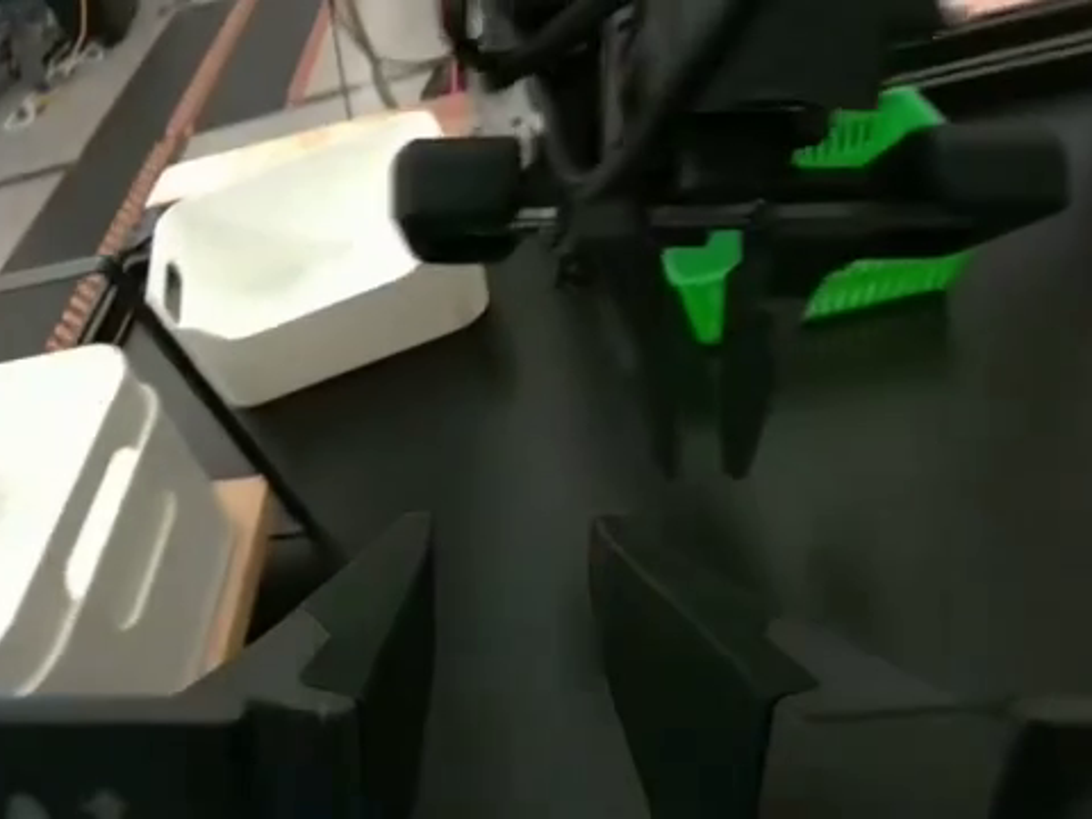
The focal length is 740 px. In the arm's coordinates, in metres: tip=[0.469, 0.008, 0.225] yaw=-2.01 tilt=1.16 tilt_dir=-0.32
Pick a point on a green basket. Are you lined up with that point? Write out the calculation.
Green basket: at (863, 285)
Going straight down, the gripper lands: below the picture
Offset right in the picture ≈ 0.158 m
Offset up in the picture ≈ 0.243 m
Picture right, in the arm's axes = (cos(yaw), sin(yaw)) = (cos(-2.01), sin(-2.01)) = (-0.425, -0.905)
Picture up, in the arm's axes = (-sin(yaw), cos(yaw)) = (0.905, -0.425)
Move = offset right × picture right + offset up × picture up = 0.158 × (-0.425, -0.905) + 0.243 × (0.905, -0.425) = (0.153, -0.246) m
New position = tip + move = (0.469, 0.008) + (0.153, -0.246) = (0.622, -0.238) m
Distance to move = √(0.153² + (-0.246)²) = 0.290 m
Lined up (within 0.02 m)? 0.290 ≥ 0.02, so no
